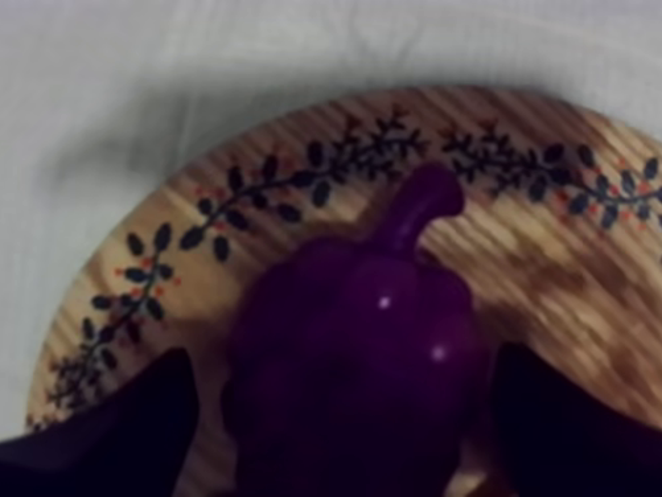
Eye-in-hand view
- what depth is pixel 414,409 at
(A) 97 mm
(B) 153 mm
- A
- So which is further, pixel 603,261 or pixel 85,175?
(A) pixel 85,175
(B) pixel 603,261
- A
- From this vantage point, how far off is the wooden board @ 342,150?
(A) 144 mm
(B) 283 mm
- A
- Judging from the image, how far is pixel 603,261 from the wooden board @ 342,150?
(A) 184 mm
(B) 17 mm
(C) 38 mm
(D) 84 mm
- D
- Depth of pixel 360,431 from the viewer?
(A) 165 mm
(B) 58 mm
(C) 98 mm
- C
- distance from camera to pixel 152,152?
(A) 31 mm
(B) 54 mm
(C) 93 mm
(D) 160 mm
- D
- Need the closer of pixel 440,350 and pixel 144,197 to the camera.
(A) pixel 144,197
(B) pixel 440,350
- B
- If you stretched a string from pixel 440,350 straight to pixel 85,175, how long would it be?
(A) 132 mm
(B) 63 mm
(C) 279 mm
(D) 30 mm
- A
